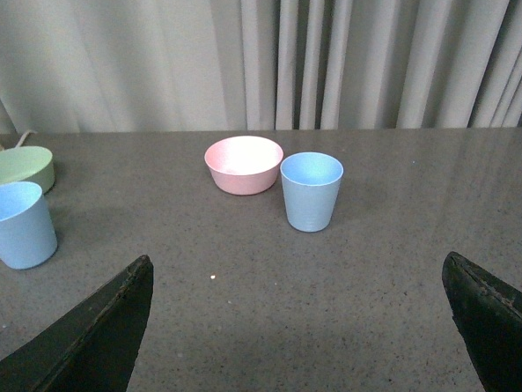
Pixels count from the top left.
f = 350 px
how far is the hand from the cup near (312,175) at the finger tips about 0.371 m
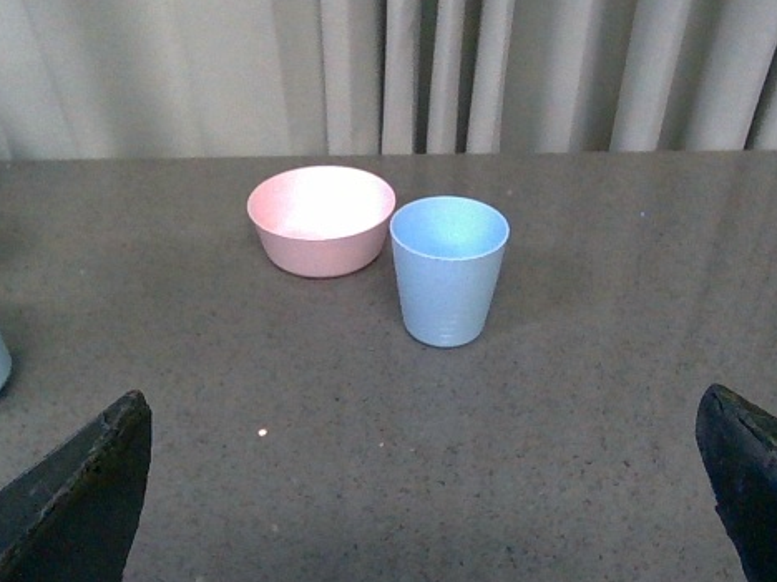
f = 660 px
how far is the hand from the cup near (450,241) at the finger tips about 0.370 m
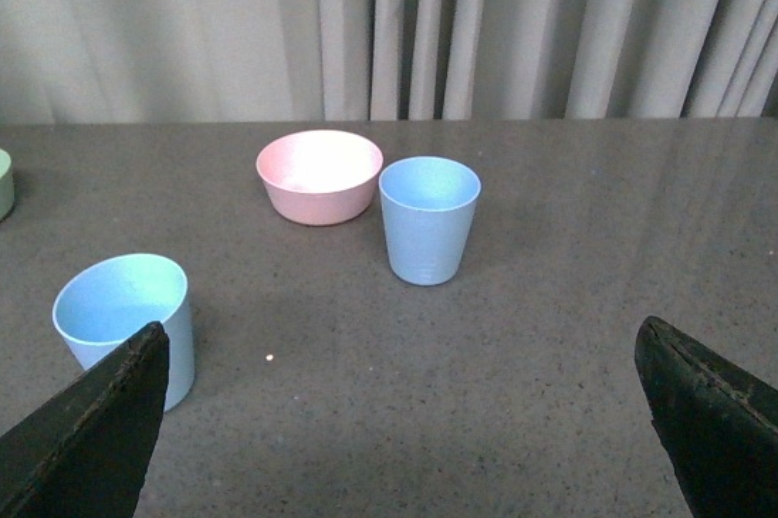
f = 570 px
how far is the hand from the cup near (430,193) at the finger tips about 0.371 m
